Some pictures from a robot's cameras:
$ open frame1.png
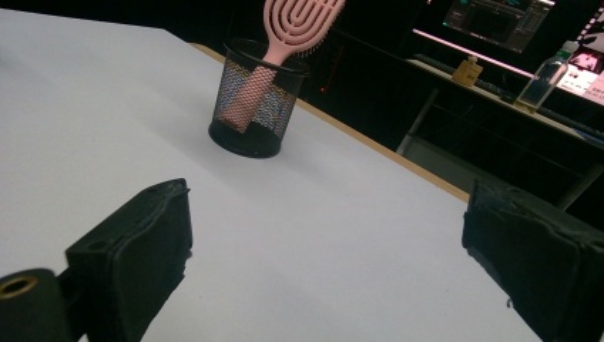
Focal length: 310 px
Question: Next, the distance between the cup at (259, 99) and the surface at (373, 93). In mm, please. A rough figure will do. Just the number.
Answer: 1542

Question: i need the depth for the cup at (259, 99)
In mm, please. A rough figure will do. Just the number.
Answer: 296

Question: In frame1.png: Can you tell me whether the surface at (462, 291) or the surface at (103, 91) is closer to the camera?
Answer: surface at (462, 291)

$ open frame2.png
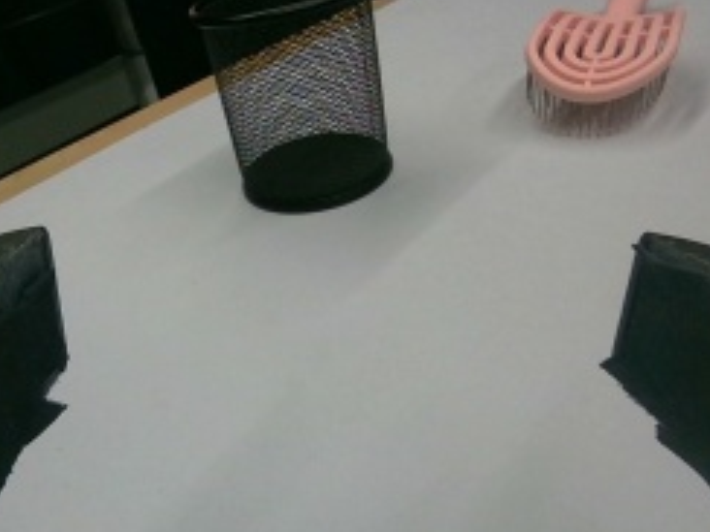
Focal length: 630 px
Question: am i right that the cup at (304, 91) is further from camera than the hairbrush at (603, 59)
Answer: no

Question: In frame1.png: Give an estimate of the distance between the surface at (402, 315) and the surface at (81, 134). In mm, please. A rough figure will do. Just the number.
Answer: 291

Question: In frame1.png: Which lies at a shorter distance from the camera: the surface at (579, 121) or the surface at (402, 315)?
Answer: surface at (402, 315)

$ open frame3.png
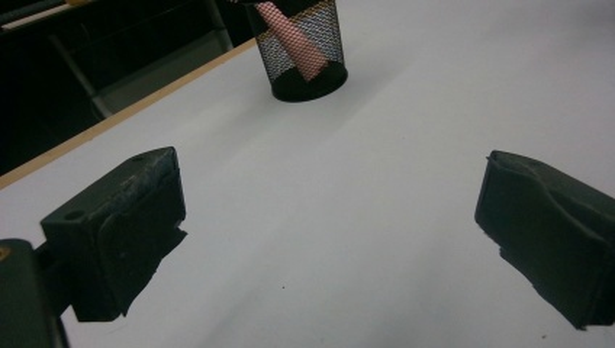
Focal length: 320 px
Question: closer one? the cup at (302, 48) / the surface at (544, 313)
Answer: surface at (544, 313)

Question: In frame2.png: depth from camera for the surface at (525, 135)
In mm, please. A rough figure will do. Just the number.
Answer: 361

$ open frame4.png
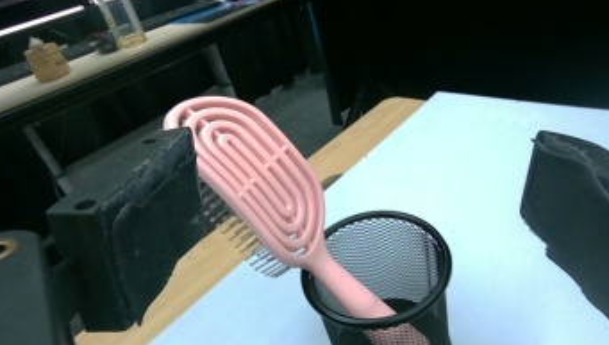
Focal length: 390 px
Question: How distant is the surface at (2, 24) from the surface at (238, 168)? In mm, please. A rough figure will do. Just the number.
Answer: 1410

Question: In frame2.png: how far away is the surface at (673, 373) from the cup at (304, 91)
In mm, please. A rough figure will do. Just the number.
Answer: 232

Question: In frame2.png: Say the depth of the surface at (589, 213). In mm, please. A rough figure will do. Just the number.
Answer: 287

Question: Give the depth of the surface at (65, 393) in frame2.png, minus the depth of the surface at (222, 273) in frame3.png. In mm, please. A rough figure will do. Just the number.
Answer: 53

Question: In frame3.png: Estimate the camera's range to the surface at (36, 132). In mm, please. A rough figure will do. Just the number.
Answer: 1318

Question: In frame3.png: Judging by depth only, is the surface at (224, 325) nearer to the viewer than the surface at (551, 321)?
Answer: no

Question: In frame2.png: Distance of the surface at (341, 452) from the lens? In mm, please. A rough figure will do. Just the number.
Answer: 195

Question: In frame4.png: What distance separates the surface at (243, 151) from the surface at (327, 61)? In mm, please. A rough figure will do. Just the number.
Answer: 1330

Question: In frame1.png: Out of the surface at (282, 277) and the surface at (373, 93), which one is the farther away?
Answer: surface at (373, 93)

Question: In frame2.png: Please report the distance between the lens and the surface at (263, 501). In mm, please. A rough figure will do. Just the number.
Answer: 183

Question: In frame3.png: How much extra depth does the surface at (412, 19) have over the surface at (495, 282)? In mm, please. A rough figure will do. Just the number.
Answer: 279

